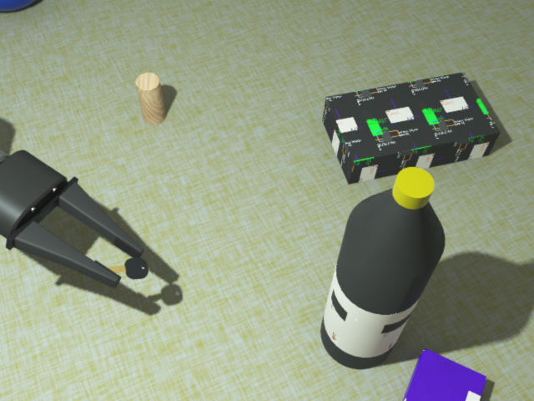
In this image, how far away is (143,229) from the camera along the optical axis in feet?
2.718

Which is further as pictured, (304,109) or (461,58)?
(461,58)

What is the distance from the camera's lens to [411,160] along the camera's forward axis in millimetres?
869

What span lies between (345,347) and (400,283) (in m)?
0.170

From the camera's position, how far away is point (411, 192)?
1.616 ft

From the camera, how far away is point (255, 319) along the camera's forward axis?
0.763 meters

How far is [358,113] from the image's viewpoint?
88.1 cm

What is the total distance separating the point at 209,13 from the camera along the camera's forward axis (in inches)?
41.97

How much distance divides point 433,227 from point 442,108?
1.329 ft

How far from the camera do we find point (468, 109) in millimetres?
891

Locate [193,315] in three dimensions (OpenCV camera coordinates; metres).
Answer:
(-0.088, 0.138, 0.763)

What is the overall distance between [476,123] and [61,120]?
59.2 centimetres

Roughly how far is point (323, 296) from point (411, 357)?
12.6 cm

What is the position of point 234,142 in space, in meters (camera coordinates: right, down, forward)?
(-0.048, -0.084, 0.914)

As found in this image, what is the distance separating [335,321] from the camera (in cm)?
67.1

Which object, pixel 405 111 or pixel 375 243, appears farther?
pixel 405 111

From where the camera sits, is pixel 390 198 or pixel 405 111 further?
pixel 405 111
